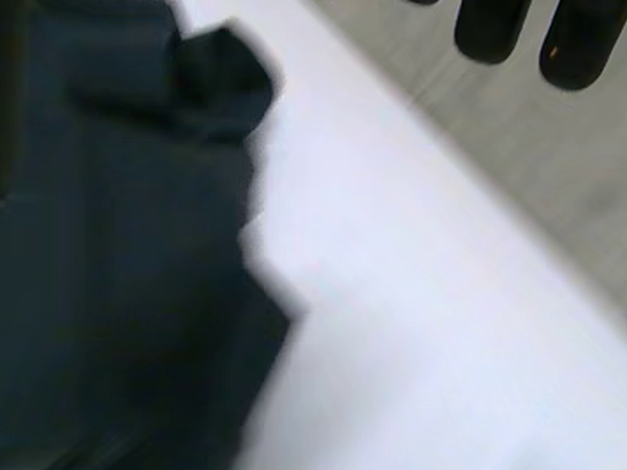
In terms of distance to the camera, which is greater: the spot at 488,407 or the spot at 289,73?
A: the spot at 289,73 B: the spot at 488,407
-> A
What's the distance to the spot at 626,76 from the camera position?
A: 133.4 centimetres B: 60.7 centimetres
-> B
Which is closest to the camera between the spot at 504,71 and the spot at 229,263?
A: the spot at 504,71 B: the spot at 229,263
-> B
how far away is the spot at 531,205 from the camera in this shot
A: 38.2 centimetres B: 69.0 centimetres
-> B
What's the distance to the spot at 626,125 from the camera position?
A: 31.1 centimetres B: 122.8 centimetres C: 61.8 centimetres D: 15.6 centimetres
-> C
